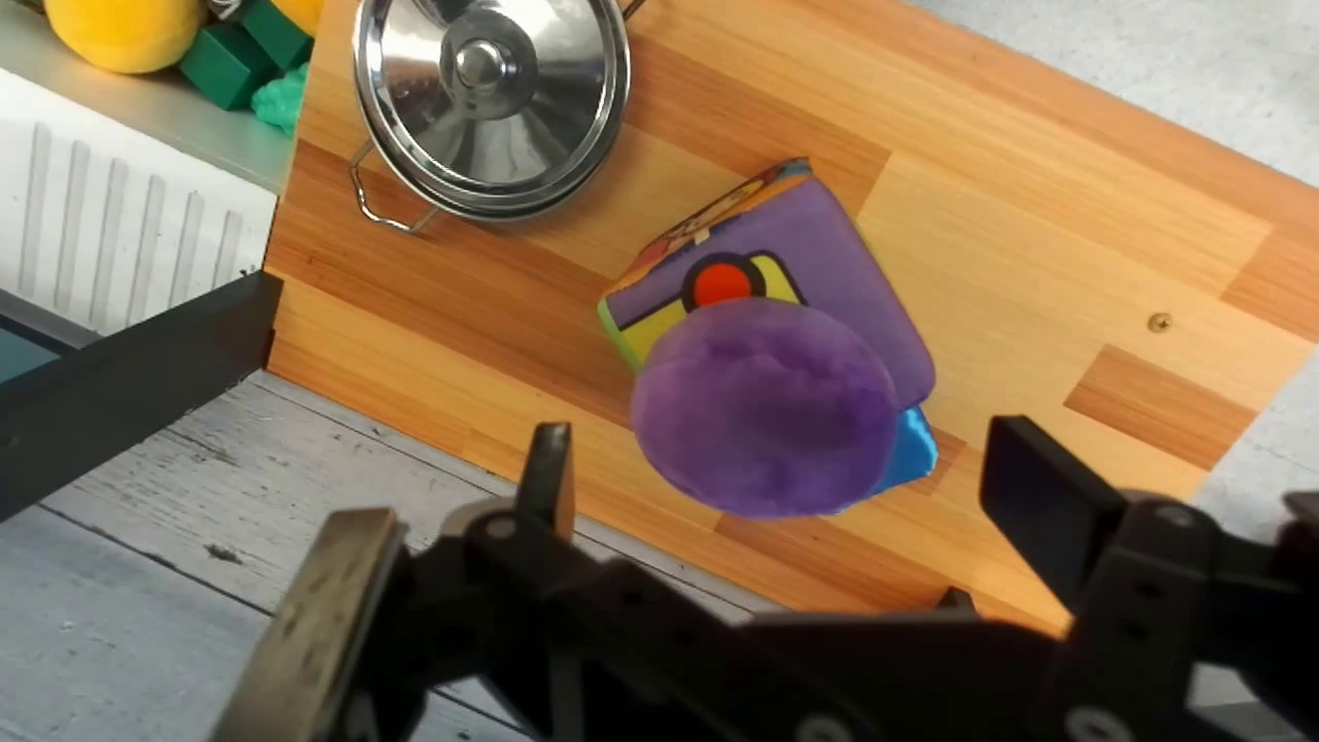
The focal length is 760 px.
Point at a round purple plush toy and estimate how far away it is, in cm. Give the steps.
Location: (763, 395)
Opposite edges: (640, 373), (892, 445)
Size in the image = √((892 − 640)² + (445 − 373)²) = 262 px
Physical size ≈ 6.4 cm
Distance from the camera = focal length × physical size / size in the image = 760 × 6.4 / 262 = 18.6 cm
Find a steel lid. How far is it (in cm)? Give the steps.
Location: (492, 75)
Opposite edges: (363, 109), (621, 109)
Size in the image = 621 − 363 = 258 px
Physical size ≈ 9.8 cm
Distance from the camera = focal length × physical size / size in the image = 760 × 9.8 / 258 = 28.9 cm
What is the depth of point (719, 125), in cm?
28.7
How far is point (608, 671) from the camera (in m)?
0.087
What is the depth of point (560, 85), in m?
0.272
